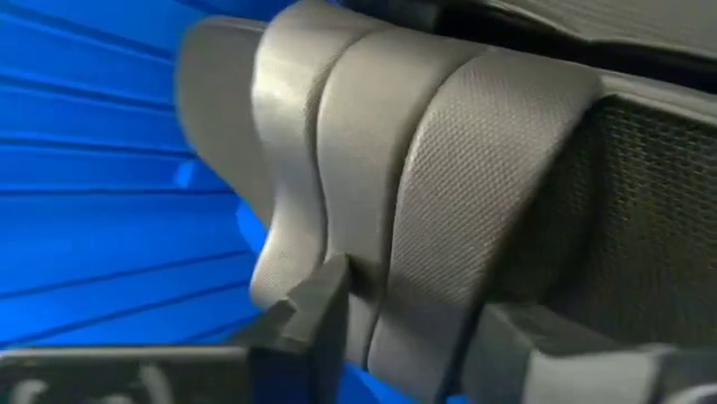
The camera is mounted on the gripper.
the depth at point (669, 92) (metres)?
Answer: about 0.070 m
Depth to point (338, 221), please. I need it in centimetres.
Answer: about 10.1 cm
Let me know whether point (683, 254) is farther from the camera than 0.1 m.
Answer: no
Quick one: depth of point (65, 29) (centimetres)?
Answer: about 15.8 cm
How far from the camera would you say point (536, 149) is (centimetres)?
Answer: about 7.0 cm
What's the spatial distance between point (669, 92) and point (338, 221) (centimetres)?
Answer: about 7.8 cm
